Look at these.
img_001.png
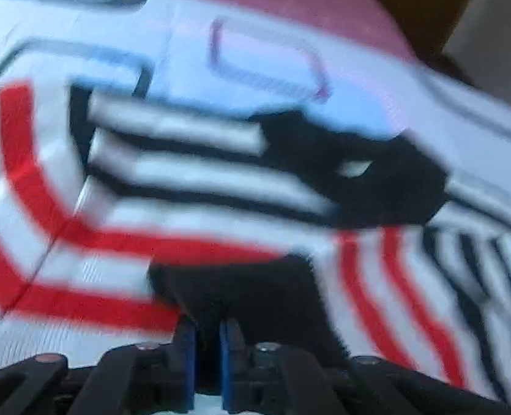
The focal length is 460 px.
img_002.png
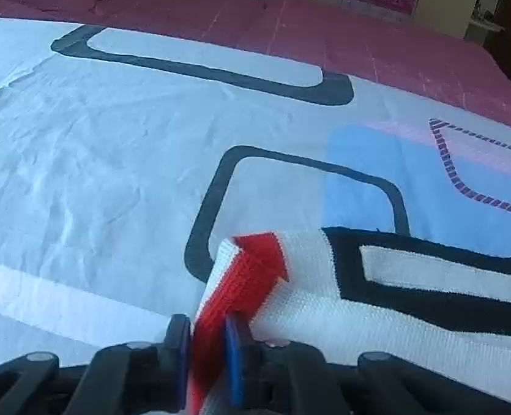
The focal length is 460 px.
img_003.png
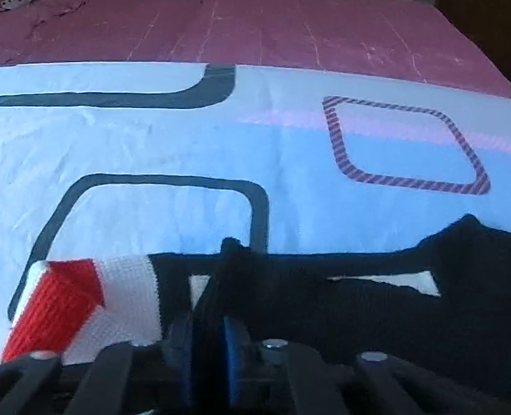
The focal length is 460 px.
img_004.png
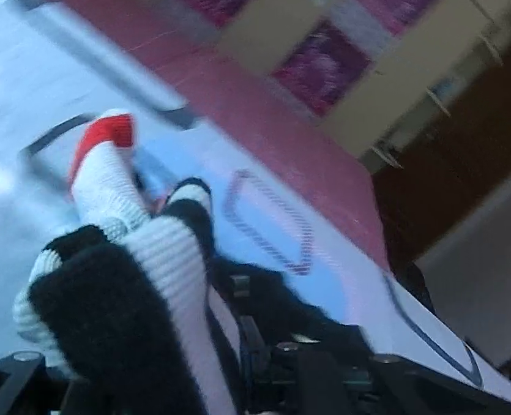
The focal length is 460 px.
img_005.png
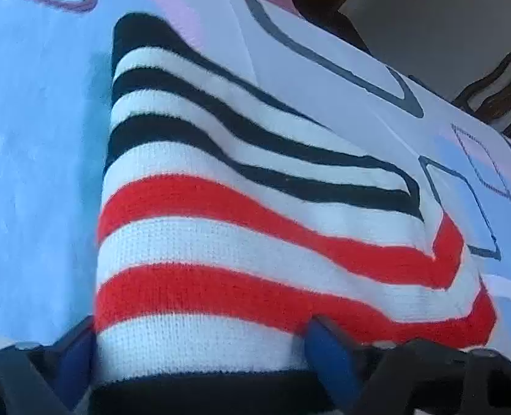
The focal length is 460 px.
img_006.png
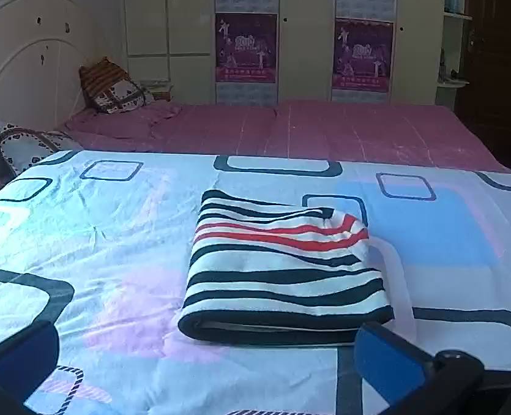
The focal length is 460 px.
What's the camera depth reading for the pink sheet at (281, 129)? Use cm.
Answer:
189.2
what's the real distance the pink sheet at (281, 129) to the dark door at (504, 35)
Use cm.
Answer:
241.3
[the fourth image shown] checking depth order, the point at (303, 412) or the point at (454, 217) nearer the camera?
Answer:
point at (303, 412)
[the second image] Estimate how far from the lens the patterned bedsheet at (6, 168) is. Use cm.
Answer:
20.0
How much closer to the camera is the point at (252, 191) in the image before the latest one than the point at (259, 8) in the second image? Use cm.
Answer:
134.1
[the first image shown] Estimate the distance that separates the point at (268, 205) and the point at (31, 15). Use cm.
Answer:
25.0
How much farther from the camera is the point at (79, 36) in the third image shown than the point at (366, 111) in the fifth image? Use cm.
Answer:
83.3
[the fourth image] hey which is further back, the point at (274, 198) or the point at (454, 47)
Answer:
point at (454, 47)
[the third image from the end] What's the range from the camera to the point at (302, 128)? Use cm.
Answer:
184.7
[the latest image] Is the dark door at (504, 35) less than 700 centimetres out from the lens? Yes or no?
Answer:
Yes.
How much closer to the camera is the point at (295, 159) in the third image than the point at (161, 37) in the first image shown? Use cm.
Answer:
8.1
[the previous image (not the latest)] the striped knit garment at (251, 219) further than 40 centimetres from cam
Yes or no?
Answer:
No.
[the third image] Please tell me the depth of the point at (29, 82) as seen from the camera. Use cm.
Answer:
32.6
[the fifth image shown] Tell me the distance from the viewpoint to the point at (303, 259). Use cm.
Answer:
17.3
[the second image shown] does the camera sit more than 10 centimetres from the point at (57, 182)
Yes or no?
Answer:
Yes.
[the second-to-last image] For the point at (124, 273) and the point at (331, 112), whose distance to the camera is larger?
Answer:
point at (331, 112)
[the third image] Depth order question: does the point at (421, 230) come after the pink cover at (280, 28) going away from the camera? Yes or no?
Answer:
No.
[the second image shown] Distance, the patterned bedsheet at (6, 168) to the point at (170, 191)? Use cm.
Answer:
8.4
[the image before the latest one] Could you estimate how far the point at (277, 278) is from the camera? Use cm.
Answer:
15.3
